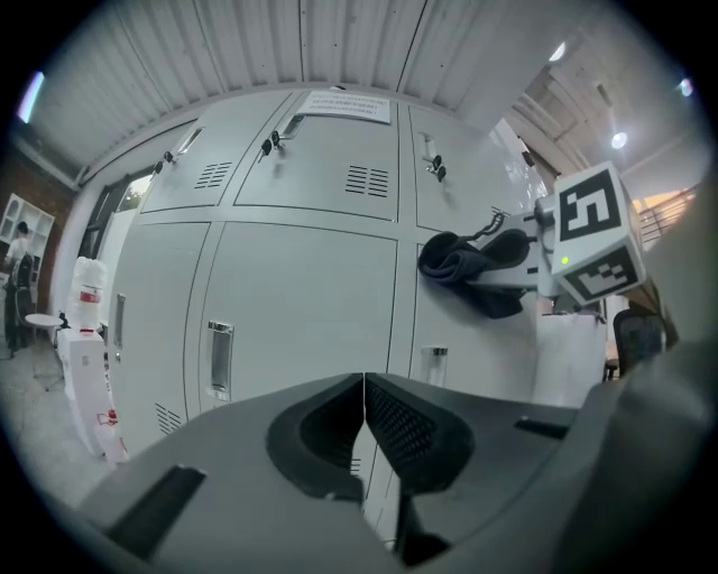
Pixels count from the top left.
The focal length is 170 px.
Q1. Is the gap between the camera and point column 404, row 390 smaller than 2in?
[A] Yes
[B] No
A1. B

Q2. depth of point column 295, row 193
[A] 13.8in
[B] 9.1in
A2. B

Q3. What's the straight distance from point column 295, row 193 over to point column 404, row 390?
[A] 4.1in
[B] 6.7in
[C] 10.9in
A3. C

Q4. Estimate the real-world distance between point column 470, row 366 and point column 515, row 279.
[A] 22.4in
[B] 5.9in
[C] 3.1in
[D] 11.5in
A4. B

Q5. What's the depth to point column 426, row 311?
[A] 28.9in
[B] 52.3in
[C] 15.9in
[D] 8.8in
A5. D

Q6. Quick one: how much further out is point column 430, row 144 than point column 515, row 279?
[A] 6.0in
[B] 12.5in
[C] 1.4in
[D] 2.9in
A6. A

